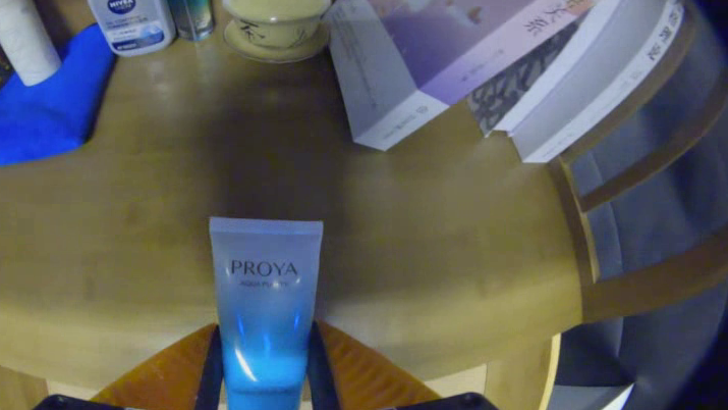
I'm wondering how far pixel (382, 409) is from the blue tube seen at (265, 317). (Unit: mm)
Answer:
64
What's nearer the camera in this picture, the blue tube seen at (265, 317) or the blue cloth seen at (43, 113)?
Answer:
blue tube
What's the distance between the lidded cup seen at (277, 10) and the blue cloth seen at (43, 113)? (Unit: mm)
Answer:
200
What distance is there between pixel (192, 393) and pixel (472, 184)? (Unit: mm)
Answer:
222
